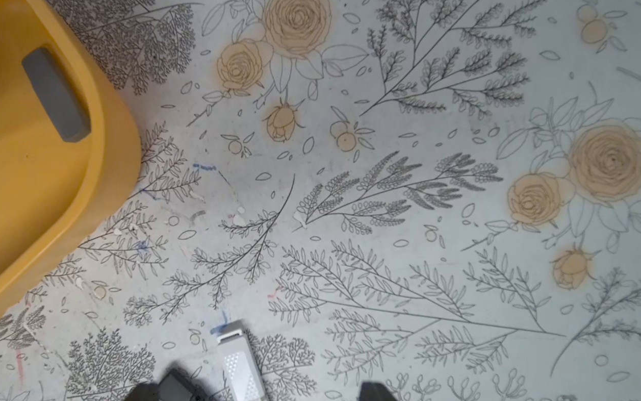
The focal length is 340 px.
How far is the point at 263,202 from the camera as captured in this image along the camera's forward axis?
198 millimetres

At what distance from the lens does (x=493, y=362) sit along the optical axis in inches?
8.21

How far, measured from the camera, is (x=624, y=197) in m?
0.215

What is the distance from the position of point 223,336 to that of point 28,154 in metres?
0.157

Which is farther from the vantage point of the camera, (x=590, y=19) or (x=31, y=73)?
(x=590, y=19)

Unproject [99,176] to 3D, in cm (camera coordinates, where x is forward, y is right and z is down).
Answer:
(12.7, -9.1, -0.9)

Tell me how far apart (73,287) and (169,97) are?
125mm

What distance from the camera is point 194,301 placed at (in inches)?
7.63

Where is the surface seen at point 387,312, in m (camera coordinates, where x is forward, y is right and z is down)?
(0.204, 0.035, 0.059)

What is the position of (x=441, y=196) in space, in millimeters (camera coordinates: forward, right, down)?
(207, 64, -2)

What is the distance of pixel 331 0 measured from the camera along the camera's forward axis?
0.202 m

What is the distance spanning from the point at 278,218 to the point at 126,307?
0.106 meters

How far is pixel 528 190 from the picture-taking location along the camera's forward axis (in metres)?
0.211

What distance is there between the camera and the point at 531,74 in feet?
0.693

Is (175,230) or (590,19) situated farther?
(590,19)

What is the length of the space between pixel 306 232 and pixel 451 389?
114 mm

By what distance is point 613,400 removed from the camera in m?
0.214

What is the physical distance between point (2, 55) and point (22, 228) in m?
0.100

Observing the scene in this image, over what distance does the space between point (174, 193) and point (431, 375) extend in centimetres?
17.6

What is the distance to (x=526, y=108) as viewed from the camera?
0.692 ft
